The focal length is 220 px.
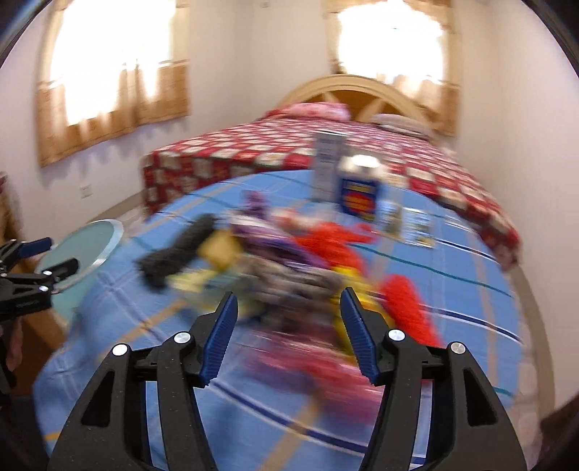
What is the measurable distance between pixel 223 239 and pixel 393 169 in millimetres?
611

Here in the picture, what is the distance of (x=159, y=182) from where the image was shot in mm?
1007

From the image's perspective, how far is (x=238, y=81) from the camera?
2.410 meters

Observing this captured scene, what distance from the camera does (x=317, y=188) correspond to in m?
0.402

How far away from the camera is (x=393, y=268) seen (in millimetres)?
259

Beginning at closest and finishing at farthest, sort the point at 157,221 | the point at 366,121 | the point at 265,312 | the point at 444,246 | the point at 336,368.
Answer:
the point at 336,368 < the point at 265,312 < the point at 444,246 < the point at 157,221 < the point at 366,121

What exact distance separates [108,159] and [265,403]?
6.653 ft

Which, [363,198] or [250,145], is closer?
[363,198]

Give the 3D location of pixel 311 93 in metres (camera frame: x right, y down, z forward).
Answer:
(0.288, -1.678, 2.209)

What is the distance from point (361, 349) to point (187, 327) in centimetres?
16.5

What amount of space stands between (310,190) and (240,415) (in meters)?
0.401

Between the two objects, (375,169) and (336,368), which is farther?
(375,169)

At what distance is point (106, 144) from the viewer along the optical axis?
1.252 meters

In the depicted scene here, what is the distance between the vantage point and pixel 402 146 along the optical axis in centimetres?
111.8

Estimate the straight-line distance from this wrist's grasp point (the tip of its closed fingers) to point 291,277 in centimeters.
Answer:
5.7

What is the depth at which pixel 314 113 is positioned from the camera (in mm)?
1896

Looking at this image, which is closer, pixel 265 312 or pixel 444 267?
pixel 265 312

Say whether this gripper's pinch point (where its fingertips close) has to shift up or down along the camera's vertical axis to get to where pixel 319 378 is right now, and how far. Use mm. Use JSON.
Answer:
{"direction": "down", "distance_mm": 58}

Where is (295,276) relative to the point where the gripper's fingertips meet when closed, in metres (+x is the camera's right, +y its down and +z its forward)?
(0.007, -0.004, 0.057)

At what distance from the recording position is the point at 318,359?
134mm

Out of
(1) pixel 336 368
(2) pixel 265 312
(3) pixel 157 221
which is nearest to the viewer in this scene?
(1) pixel 336 368

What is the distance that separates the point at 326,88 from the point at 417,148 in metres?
1.507

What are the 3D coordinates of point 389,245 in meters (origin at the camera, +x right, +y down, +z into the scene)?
(0.148, 0.012, 0.298)

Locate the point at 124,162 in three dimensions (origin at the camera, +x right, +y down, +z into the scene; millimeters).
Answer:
(-1406, -654, 1488)

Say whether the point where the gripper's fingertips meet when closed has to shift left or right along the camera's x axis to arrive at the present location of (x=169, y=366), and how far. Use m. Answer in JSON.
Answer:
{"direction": "left", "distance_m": 0.038}

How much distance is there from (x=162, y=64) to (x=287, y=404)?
2.389 meters

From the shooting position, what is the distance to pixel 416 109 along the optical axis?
180.3 cm
